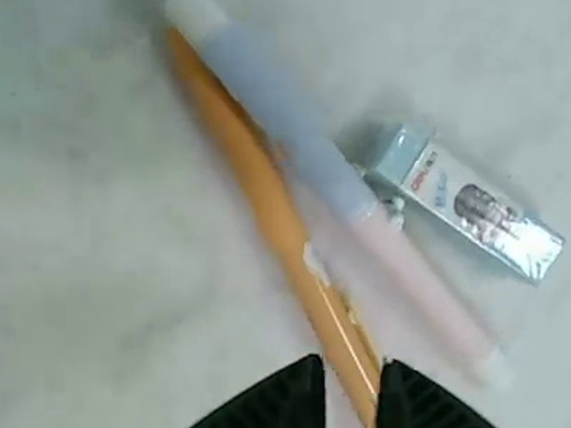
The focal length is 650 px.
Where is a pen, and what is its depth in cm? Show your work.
Position in the image: (347, 346)
Edge pixels: (264, 236), (300, 217)
Apparent size = √((300 − 264)² + (236 − 217)²) = 41 px
Actual size ≈ 1.1 cm
Depth = focal length × actual size ÷ apparent size = 650 × 1.1 ÷ 41 = 17.4 cm
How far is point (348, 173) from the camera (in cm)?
18.0
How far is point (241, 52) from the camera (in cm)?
16.8
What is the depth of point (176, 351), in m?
0.183
